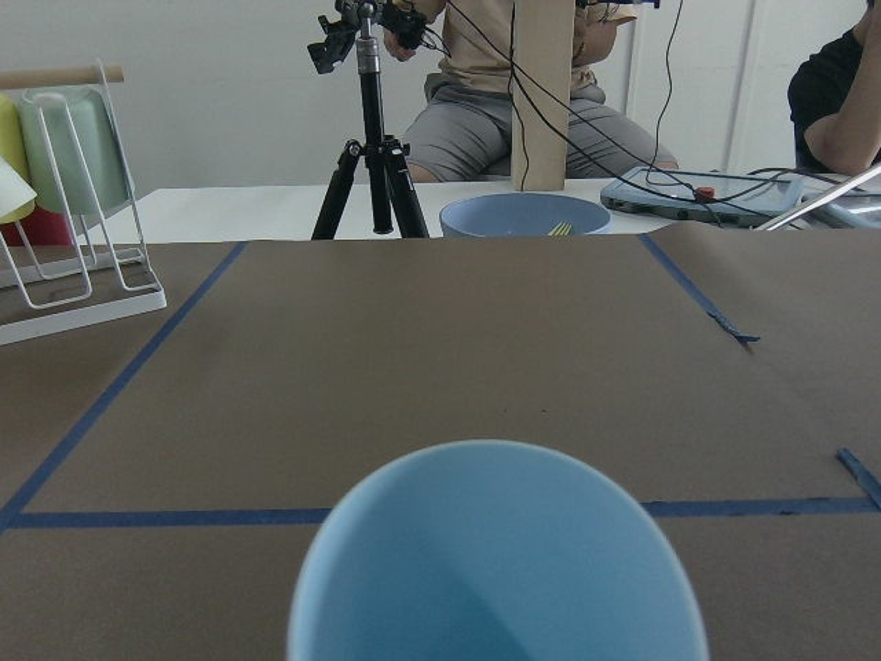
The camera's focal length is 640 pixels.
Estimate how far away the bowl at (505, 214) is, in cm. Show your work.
True size ~ 19.6 cm
Edge pixels: (439, 214), (609, 214)
Size in pixels = 609 - 439 = 170 px
Distance from the camera = focal length * true size / size in pixels = 640 * 19.6 / 170 = 73.8 cm
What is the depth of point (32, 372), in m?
0.419
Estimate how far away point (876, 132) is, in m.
1.286
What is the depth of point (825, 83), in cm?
137.9
